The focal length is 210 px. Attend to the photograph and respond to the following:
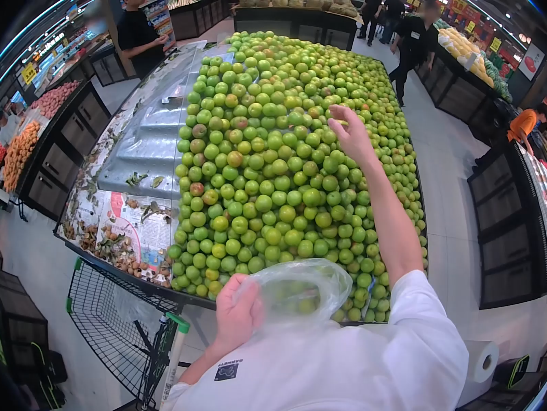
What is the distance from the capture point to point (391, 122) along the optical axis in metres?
0.733

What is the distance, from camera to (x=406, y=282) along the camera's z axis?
27.5cm

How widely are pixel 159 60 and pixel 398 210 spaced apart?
80.90 inches

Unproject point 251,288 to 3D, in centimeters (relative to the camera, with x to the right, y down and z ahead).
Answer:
(-3.4, 12.4, 29.7)

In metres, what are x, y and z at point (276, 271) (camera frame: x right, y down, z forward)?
(0.004, 0.097, 0.299)

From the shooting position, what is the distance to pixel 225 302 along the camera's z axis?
29.2 cm

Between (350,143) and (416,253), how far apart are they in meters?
0.249

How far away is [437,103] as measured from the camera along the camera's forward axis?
2.467 meters

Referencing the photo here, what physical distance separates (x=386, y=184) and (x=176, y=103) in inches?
26.39

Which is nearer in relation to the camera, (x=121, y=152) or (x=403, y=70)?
(x=121, y=152)

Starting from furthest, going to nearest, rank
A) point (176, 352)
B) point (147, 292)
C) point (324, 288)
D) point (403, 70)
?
point (403, 70) → point (147, 292) → point (176, 352) → point (324, 288)

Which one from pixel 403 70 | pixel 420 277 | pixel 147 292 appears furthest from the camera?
pixel 403 70

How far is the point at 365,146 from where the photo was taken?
366 mm

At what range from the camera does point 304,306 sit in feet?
1.448

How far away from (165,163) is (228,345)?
560mm

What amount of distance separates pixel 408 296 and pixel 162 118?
0.808 metres

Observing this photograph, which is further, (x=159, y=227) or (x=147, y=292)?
(x=147, y=292)

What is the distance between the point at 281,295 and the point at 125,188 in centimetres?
63.5

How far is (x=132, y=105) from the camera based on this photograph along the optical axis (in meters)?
0.913

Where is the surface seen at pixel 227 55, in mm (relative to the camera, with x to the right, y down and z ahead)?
(-152, -481, 539)

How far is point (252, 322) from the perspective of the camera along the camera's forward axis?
0.295 metres

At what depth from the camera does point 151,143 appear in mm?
614
